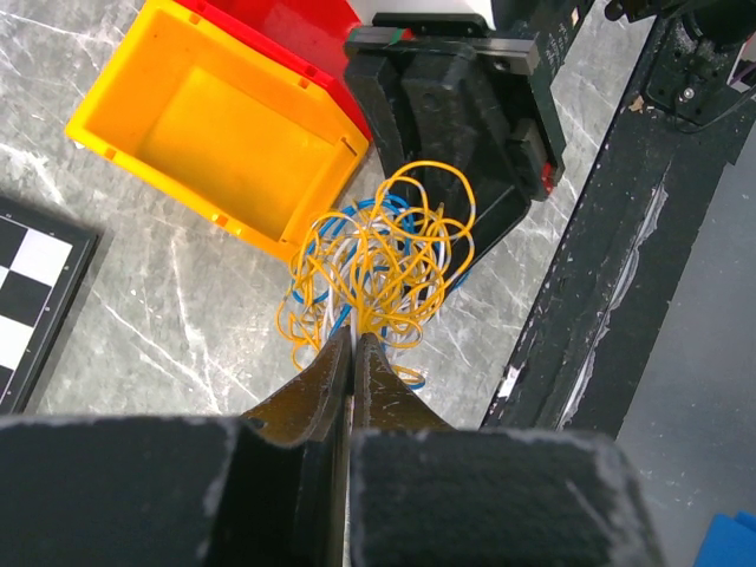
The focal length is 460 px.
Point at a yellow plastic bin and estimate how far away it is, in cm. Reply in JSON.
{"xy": [232, 132], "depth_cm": 39.7}
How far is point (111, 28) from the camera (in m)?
0.39
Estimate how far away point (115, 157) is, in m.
0.32
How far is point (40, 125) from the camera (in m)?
0.39
